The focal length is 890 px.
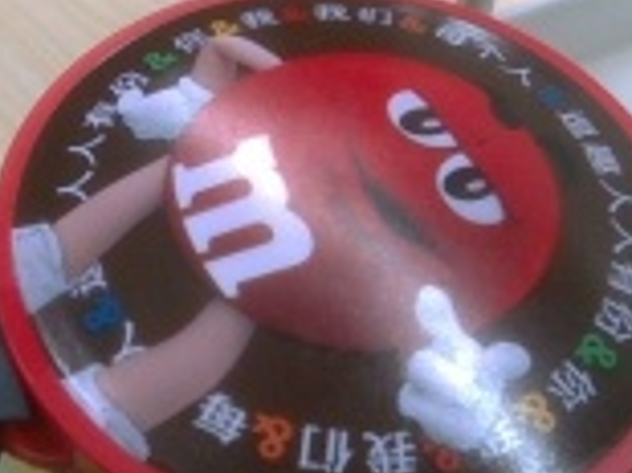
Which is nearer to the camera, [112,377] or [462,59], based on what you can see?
[112,377]

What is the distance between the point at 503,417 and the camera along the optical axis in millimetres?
72

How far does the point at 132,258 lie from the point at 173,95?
19 millimetres

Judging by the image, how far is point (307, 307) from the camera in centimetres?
7.5

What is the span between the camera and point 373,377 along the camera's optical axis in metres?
0.072

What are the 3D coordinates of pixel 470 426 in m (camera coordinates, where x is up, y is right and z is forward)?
(-0.015, 0.012, 0.071)

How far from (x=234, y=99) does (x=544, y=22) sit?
0.259 meters

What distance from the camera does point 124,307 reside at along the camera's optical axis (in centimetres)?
7.4

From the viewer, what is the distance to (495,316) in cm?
7.7

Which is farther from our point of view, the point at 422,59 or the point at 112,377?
the point at 422,59

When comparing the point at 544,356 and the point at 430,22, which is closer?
the point at 544,356

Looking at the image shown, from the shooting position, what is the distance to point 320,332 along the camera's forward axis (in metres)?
0.074

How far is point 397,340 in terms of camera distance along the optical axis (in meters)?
0.074

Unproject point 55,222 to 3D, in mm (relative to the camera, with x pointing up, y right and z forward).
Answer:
(1, -23, 78)

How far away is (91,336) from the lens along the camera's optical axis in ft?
0.236

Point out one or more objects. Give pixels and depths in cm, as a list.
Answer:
- tin (348, 283): 7.7 cm
